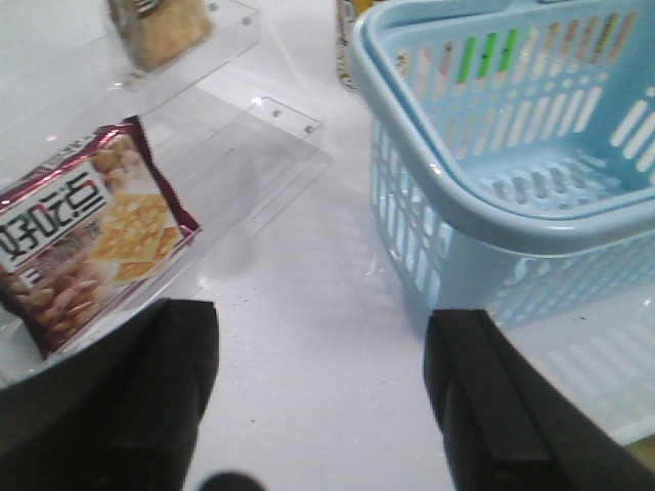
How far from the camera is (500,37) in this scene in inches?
15.91

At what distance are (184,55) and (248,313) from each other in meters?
0.231

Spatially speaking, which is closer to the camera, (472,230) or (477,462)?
(477,462)

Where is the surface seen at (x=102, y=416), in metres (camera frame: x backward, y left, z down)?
(-0.077, 0.034, 0.030)

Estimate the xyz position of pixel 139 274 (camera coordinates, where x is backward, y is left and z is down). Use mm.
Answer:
(-400, 150, 41)

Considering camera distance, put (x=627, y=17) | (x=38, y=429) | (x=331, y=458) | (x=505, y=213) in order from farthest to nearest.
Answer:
1. (x=627, y=17)
2. (x=331, y=458)
3. (x=505, y=213)
4. (x=38, y=429)

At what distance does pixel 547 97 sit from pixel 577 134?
0.073 metres

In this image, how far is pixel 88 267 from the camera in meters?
0.361

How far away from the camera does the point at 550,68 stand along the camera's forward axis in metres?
0.445

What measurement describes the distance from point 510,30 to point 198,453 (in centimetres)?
39.1

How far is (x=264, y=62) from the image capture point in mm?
645

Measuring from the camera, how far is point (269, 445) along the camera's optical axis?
0.346 meters

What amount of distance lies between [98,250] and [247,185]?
0.173m

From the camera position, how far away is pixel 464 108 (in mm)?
446

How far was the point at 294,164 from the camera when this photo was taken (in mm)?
526

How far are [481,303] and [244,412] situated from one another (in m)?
0.183

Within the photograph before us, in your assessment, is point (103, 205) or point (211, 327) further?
point (103, 205)

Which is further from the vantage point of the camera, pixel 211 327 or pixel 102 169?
pixel 102 169

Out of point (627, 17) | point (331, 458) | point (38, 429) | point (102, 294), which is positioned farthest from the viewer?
point (627, 17)

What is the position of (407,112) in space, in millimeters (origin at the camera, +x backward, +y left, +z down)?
(-288, -46, -64)

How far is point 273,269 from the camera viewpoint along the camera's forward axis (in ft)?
1.442

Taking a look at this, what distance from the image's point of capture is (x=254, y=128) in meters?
0.562

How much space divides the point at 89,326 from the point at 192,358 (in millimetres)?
326
